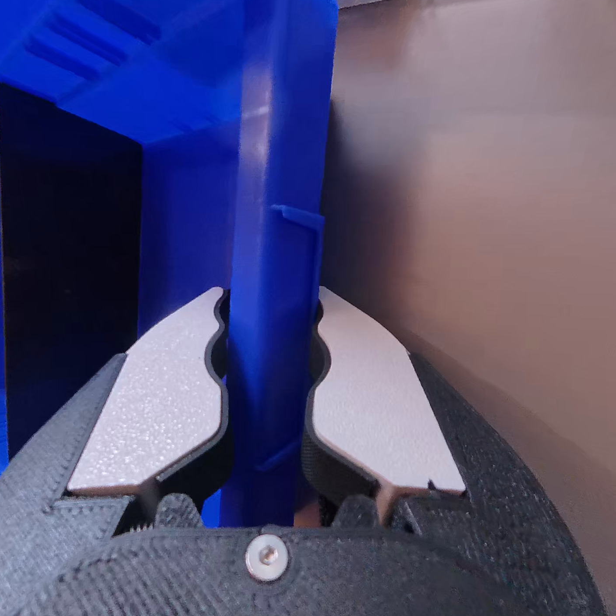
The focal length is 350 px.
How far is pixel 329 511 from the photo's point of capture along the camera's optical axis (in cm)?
14.4

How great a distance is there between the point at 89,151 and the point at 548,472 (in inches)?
9.52

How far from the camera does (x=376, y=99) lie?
13.3cm

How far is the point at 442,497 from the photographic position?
0.064 metres

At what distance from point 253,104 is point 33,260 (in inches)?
5.63

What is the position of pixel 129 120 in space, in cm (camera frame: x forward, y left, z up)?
(17.7, 9.4, 9.8)

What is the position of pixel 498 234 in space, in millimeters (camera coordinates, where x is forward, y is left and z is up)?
(114, -56, 22)

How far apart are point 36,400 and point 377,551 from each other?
196mm

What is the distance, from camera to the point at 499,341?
0.375 ft

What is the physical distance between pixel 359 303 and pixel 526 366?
5.6 centimetres

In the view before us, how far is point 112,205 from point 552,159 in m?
0.203

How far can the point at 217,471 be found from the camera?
2.81 inches

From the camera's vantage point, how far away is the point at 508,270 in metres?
0.113

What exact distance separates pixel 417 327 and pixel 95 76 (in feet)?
0.548

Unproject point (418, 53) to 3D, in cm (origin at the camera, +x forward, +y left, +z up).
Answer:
(12.4, -3.5, 8.4)

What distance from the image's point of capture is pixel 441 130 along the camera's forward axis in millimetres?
121

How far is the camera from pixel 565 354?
10.6 centimetres

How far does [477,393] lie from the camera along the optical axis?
4.65 inches
